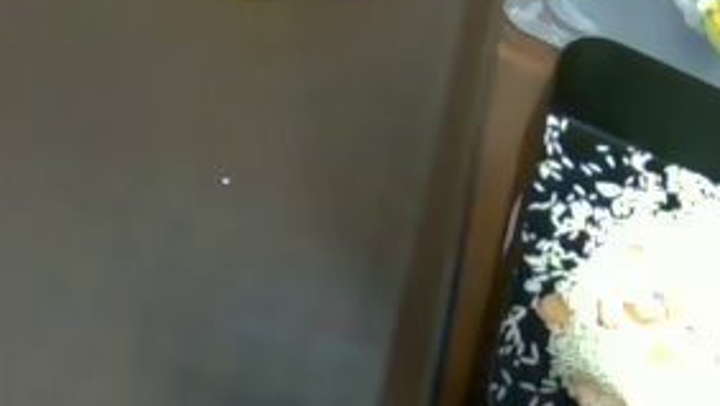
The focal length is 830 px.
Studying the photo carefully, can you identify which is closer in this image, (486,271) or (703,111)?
(486,271)

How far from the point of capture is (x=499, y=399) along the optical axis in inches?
11.71

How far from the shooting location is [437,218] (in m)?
0.328

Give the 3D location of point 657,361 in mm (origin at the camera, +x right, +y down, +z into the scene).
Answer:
(117, 62, 322)

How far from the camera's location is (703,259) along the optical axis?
1.162 feet

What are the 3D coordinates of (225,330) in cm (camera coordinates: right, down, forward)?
(-4.6, 4.4, 28.2)

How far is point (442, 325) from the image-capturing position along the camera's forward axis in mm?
302

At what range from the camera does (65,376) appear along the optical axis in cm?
26.0

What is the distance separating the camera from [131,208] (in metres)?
0.295

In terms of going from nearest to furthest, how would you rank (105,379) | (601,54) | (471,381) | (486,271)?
(105,379) → (471,381) → (486,271) → (601,54)

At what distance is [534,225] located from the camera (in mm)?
340

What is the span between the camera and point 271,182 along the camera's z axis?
316 millimetres

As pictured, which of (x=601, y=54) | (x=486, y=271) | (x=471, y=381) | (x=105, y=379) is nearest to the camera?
(x=105, y=379)

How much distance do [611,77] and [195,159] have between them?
18.0 cm

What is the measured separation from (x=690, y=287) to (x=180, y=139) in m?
0.216

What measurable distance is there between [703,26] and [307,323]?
0.769ft

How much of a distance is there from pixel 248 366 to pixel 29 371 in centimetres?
7.1

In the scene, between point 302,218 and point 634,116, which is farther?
point 634,116

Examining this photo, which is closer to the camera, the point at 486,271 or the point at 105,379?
the point at 105,379

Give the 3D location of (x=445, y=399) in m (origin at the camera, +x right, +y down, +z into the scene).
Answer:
(0.031, 0.071, 0.294)

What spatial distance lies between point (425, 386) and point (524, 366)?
0.043m

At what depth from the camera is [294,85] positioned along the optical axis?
34.2 centimetres

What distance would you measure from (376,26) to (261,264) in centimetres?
12.9
